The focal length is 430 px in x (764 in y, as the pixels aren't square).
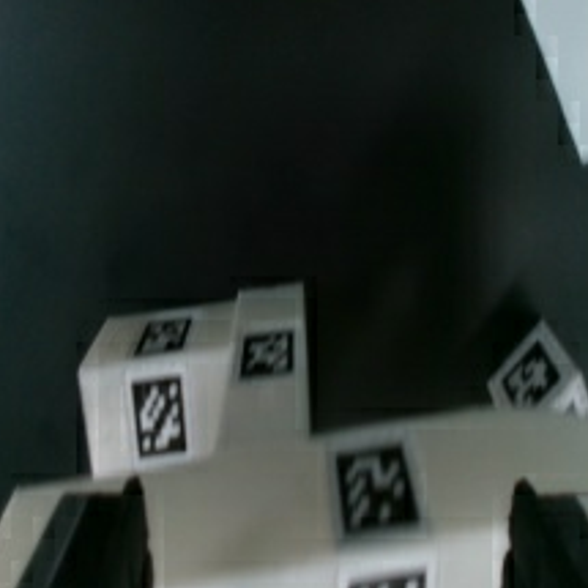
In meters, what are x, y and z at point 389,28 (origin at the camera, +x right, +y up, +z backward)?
(0.039, 0.061, -0.177)

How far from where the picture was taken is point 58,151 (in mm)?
183

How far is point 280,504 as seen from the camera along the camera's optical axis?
118mm

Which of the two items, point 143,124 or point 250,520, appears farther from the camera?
point 143,124

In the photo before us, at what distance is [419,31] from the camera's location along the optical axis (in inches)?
6.98

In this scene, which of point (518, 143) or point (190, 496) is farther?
point (518, 143)

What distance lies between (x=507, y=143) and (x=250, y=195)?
0.371 feet

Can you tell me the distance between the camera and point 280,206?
0.627 feet

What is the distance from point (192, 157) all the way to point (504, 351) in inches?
6.11

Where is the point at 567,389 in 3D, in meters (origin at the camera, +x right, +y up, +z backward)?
(0.114, -0.022, -0.179)

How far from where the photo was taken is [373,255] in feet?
0.647

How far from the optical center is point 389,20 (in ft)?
0.578

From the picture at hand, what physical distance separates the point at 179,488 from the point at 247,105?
0.314 feet

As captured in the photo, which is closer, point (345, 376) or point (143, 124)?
point (143, 124)

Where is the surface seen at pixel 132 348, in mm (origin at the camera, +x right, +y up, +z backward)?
(-67, -13, -181)

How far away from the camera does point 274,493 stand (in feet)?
0.395

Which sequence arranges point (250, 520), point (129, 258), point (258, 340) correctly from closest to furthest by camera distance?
point (250, 520) < point (258, 340) < point (129, 258)

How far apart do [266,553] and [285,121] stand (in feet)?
0.354

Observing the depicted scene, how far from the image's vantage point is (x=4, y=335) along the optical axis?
0.200 metres

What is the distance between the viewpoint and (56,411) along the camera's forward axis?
21.0cm

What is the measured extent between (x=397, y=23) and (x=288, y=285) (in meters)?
0.078

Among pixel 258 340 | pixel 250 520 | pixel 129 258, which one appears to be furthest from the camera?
pixel 129 258

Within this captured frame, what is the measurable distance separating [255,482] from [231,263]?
84mm
